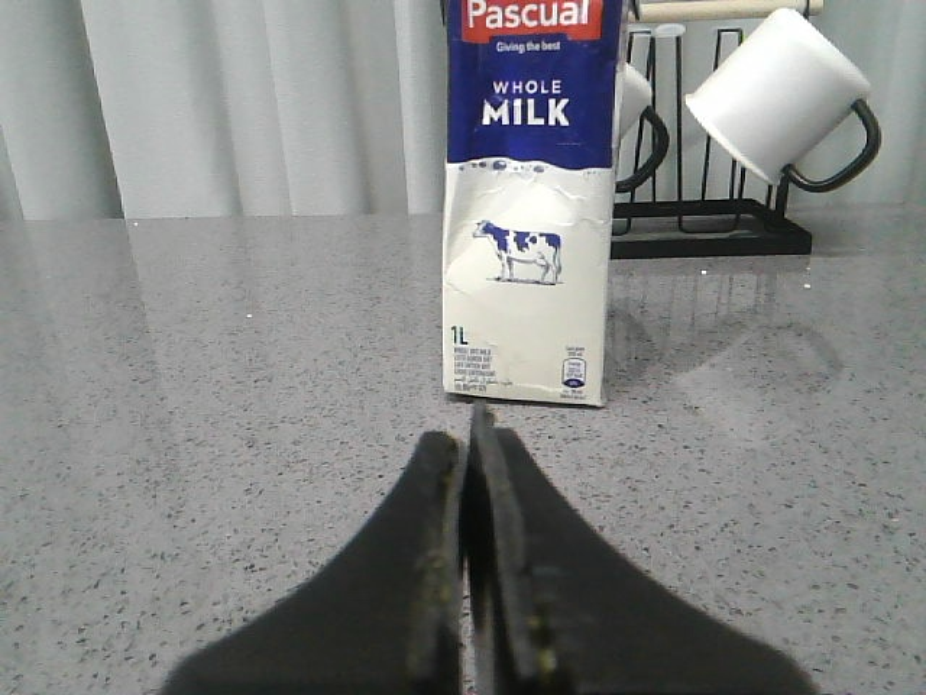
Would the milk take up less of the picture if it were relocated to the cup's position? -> yes
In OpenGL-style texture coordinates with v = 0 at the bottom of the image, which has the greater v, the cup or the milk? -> the cup
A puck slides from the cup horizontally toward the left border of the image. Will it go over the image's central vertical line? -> yes
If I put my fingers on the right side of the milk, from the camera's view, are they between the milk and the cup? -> yes
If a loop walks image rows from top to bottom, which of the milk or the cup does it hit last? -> the milk
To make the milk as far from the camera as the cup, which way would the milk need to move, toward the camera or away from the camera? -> away from the camera
